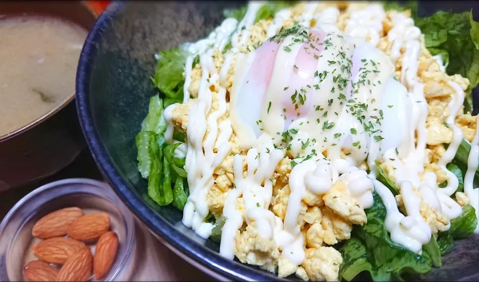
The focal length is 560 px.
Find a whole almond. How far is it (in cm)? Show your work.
Location: (56, 249)
Edge pixels: (33, 252), (84, 245)
Apparent size = sqrt((84 - 33)^2 + (252 - 245)^2) = 51 px
Physical size ≈ 2.0 cm
Depth = focal length * physical size / apparent size = 560 * 2.0 / 51 = 22.0 cm
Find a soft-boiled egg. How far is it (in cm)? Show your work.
Location: (320, 93)
Edge pixels: (234, 81), (409, 105)
Apparent size = sqrt((409 - 234)^2 + (105 - 81)^2) = 177 px
Physical size ≈ 6.6 cm
Depth = focal length * physical size / apparent size = 560 * 6.6 / 177 = 20.9 cm
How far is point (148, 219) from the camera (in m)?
0.180
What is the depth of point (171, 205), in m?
0.210
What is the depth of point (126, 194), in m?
0.184
